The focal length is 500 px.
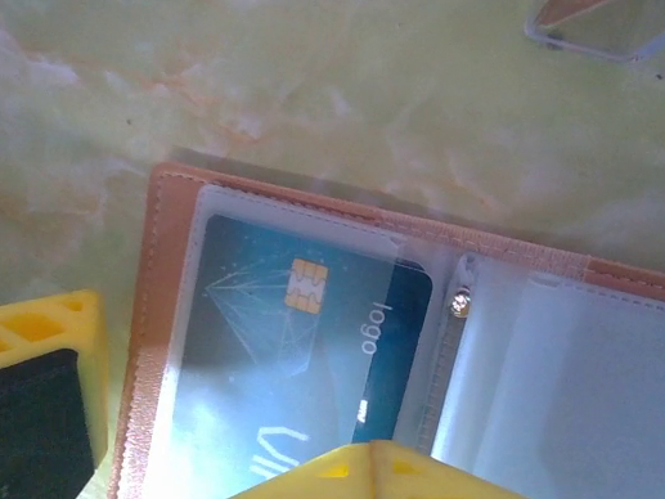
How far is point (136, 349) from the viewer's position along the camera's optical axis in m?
0.138

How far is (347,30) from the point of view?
0.115 metres

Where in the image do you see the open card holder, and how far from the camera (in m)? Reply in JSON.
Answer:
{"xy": [589, 385], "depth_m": 0.095}

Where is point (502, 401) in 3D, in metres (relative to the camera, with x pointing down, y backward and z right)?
(0.031, -0.100, 0.035)

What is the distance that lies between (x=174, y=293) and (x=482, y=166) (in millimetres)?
84

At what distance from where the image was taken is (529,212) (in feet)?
0.341

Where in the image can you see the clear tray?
(639, 21)

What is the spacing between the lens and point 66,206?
14.5 centimetres

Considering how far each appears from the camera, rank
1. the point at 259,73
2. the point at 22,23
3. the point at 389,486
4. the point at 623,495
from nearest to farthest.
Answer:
1. the point at 389,486
2. the point at 623,495
3. the point at 259,73
4. the point at 22,23

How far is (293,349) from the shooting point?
114mm

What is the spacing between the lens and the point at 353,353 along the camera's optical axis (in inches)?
4.32

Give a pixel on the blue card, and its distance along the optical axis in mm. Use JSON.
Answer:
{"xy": [293, 349], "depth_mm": 114}

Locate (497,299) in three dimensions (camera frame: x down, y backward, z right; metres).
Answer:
(0.010, -0.099, 0.033)

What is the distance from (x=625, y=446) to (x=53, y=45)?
0.172 m

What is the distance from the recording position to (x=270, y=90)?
4.82 inches

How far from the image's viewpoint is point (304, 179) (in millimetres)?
120

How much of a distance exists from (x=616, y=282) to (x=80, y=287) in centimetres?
13.7

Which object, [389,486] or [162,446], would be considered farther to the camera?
[162,446]

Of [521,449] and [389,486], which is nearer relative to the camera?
[389,486]

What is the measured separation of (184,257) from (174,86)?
4.4 centimetres
